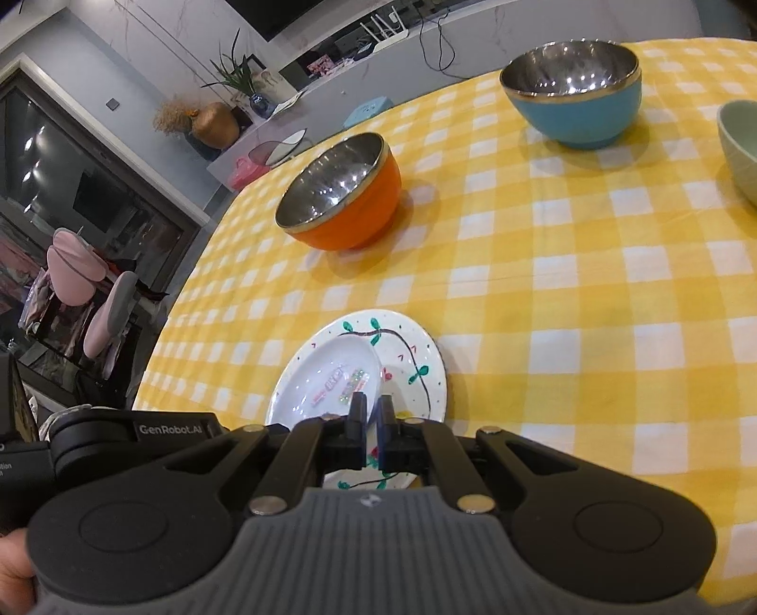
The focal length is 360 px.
From where the picture was taken, the orange bowl @ (359, 208) is about 10.5 inches away.
In this image, the depth of the large plate is roughly 8.3 inches.
A gripper closing on the orange bowl @ (359, 208) needs an opening of about 4.2 inches.
